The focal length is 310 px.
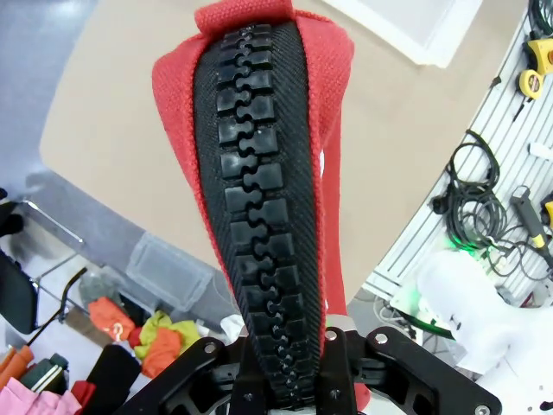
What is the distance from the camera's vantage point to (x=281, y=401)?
86mm

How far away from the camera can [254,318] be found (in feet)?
0.250

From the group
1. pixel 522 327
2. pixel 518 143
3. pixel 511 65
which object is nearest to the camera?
pixel 522 327

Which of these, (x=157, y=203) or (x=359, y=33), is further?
(x=157, y=203)

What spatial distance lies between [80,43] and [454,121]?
1.938ft

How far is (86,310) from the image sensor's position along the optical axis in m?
1.401

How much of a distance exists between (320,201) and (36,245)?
2027 millimetres

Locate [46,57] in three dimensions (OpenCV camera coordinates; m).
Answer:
(-1.224, -0.818, 1.172)

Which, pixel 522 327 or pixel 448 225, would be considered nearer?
pixel 522 327

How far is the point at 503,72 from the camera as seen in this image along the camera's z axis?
0.496 metres

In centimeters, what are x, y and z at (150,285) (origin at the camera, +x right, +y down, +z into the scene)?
(-68.0, 38.8, 154.4)

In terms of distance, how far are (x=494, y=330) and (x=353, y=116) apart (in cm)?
39.9

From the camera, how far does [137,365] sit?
4.288 ft

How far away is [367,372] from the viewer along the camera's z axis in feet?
0.321

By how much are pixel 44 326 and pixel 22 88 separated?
1.295 meters

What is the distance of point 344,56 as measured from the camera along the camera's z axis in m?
0.080

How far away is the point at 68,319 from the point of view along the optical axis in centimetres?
143.6

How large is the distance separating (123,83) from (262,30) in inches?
16.51

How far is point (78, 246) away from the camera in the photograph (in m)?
1.501

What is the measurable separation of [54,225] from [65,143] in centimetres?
140.3

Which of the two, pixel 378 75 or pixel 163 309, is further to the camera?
pixel 163 309

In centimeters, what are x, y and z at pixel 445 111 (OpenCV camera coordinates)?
(24.9, -15.0, 40.5)

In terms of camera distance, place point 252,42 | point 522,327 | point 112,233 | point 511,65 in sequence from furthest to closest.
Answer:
1. point 112,233
2. point 511,65
3. point 522,327
4. point 252,42
